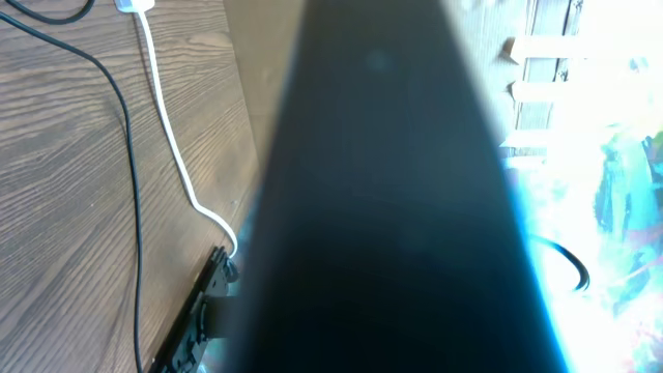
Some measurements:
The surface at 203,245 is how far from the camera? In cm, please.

61 cm

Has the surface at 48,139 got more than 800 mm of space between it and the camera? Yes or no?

No

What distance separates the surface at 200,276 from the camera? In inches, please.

23 in

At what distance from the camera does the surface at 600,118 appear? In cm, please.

94 cm

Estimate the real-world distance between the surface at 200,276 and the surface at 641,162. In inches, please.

50 in

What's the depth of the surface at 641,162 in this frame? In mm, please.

1007 mm

